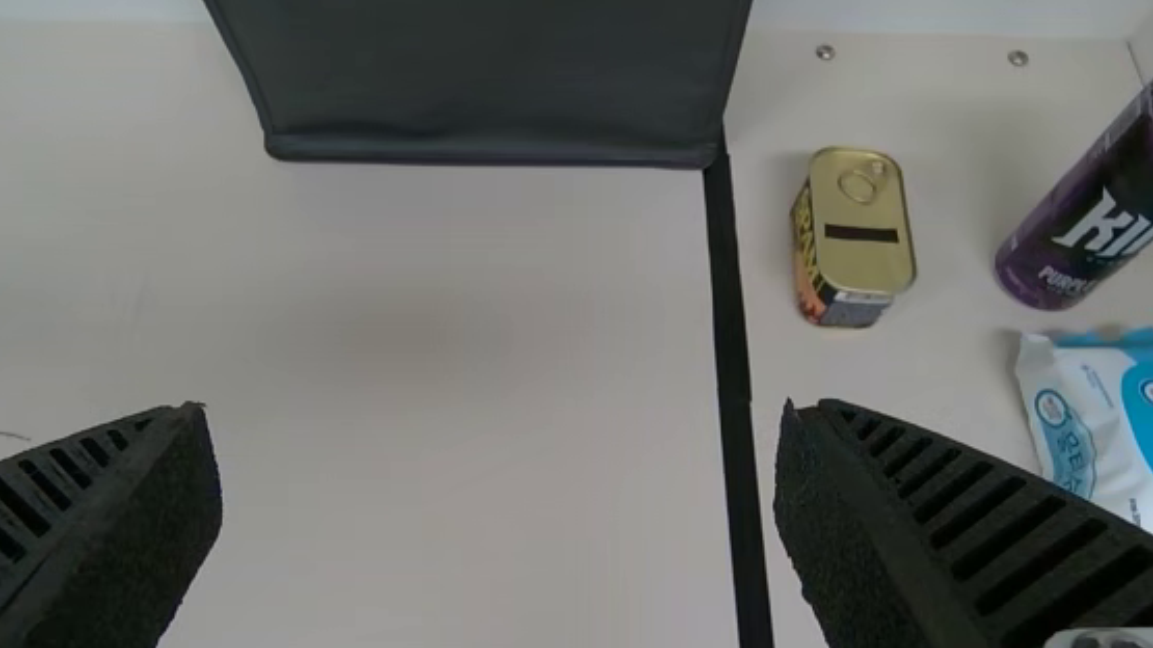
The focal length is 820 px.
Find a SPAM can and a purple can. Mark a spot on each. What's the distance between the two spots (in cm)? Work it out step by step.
SPAM can: pixel (848, 217), depth ≈ 47.1 cm
Purple can: pixel (1151, 167), depth ≈ 38.8 cm
Offset in the image plane ≈ 11.8 cm
Depth offset = 47.1 - 38.8 = 8.3 cm
Straight-line distance = √(offset in the image plane² + depth offset²) = √(11.8² + 8.3²) = 14.4 cm
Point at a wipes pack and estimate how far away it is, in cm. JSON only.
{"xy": [1120, 410], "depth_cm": 41.6}
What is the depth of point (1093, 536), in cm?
8.0
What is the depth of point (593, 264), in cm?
50.7
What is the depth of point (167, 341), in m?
0.479
